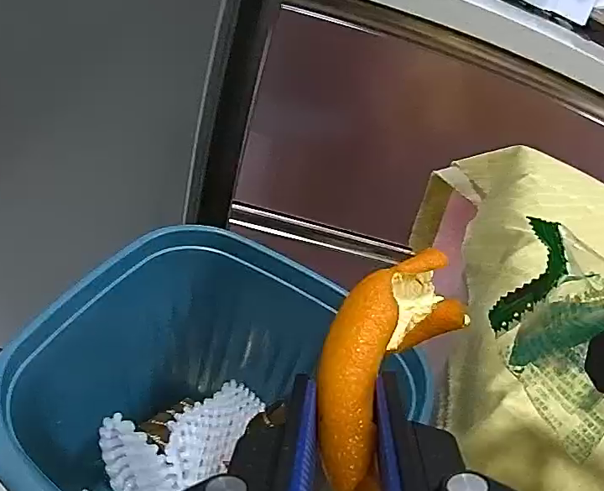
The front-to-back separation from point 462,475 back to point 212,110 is 52.4 centimeters.
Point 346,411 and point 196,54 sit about 47.5 centimeters from each other.
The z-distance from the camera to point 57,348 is 24.0 centimeters.
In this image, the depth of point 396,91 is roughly 61.2 centimeters.
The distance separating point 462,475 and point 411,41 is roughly 57.6 centimeters.
